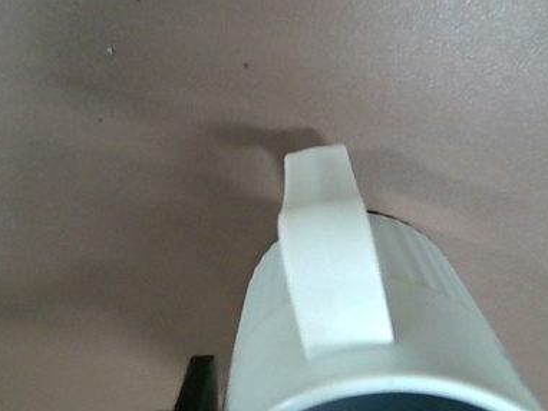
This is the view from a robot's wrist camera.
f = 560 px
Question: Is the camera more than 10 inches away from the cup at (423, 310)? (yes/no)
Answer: no

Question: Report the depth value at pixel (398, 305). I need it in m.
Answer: ~0.124 meters

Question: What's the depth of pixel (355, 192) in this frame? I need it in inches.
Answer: ~4.8 inches

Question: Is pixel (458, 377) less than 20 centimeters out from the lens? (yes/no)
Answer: yes

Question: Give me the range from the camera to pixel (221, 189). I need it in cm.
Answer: ~18.5 centimeters

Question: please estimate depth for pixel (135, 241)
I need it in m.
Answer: ~0.194 meters

